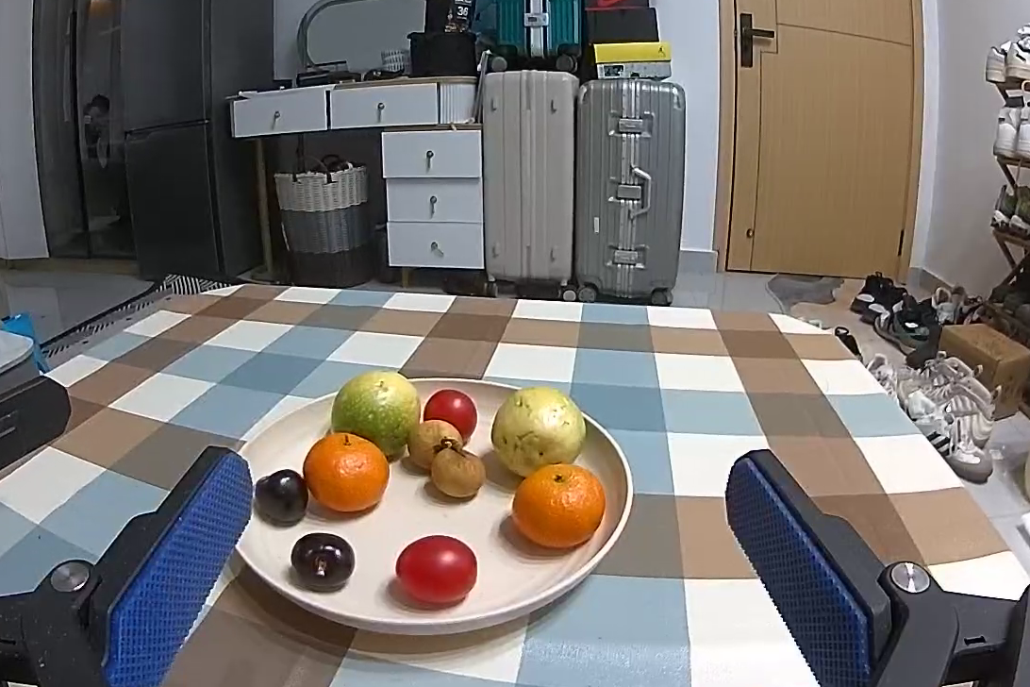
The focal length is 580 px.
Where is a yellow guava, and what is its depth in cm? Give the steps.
Pixel: (539, 429)
Opposite edges: (491, 443), (582, 414)
Size in the image = √((582 - 491)² + (443 - 414)²) = 96 px
True size ≈ 4.8 cm
Distance from the camera = focal length × true size / size in the image = 580 × 4.8 / 96 = 29.0 cm
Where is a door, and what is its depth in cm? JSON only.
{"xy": [812, 38], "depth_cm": 189.8}
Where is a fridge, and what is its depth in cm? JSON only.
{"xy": [194, 104], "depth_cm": 193.9}
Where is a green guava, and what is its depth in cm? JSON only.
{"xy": [375, 412], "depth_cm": 29.5}
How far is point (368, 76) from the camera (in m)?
1.97
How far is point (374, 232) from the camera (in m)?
2.15
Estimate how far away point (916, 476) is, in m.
0.27
